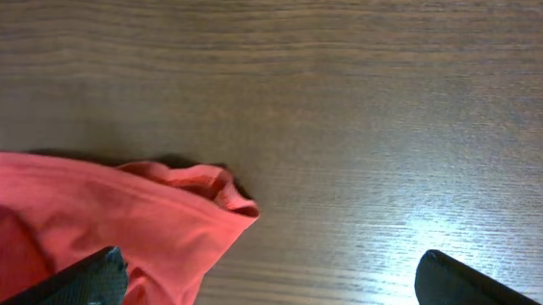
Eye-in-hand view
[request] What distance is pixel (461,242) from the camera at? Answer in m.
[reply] 0.211 meters
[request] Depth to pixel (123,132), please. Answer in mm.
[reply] 210 millimeters
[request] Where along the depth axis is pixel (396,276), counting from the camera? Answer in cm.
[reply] 22.3 centimeters
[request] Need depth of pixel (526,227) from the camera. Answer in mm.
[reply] 204 millimeters
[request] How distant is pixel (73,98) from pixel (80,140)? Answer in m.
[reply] 0.029 meters
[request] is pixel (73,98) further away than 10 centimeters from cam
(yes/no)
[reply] Yes
